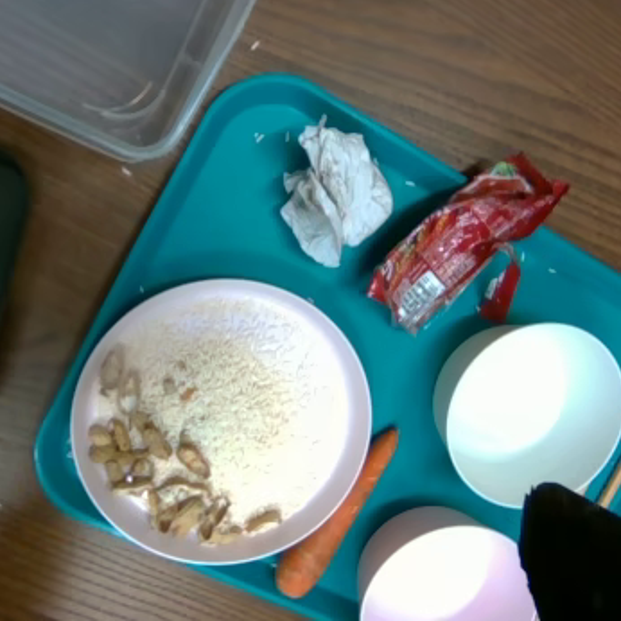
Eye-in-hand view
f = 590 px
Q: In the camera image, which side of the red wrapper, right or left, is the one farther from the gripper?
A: right
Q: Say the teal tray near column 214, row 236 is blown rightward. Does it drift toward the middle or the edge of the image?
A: the middle
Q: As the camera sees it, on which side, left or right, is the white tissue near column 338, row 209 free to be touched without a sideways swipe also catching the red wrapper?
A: left
